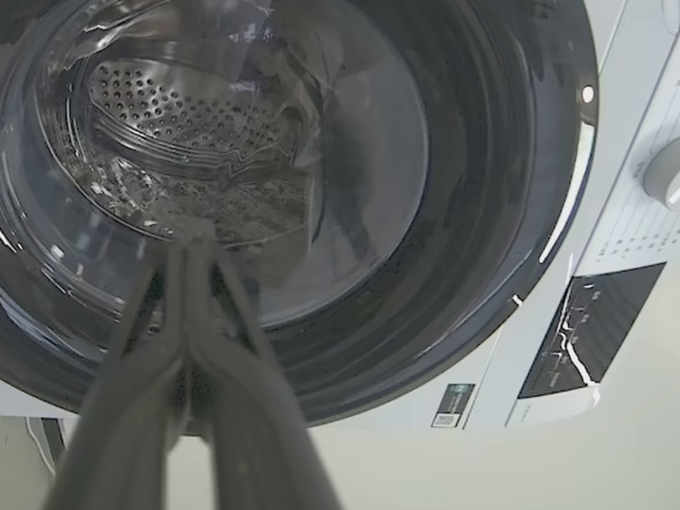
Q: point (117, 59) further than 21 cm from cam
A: yep
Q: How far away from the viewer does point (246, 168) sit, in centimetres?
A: 47.3 cm
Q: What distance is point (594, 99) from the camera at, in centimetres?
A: 41.4 cm
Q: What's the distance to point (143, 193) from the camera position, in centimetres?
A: 46.9 cm
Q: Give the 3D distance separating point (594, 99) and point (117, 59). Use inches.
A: 11.9 in
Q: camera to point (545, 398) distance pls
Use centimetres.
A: 65.9 cm
